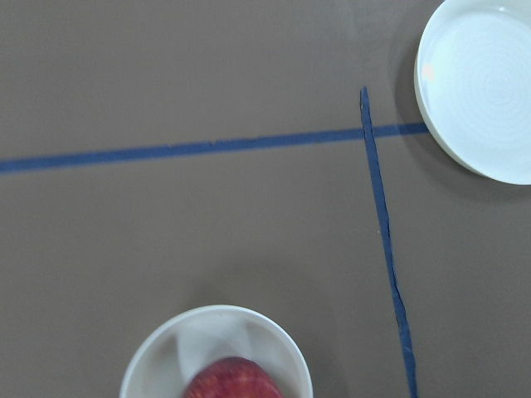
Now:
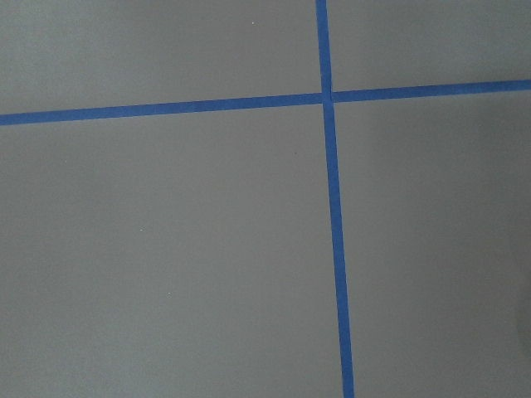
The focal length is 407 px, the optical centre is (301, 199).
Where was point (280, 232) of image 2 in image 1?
out of view
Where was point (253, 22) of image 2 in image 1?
out of view
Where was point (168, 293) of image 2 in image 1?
out of view
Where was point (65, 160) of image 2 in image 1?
out of view
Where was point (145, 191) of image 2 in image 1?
out of view
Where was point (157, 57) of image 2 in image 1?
out of view
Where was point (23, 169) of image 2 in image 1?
out of view
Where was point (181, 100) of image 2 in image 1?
out of view
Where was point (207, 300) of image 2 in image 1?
out of view
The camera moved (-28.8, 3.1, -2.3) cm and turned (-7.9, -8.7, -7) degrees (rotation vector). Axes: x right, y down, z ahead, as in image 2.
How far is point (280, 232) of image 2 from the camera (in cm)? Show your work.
In image 1: out of view, so can't triangulate
Estimated depth: about 37.6 cm
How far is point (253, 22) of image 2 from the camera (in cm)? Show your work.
In image 1: out of view, so can't triangulate
Estimated depth: about 37.4 cm
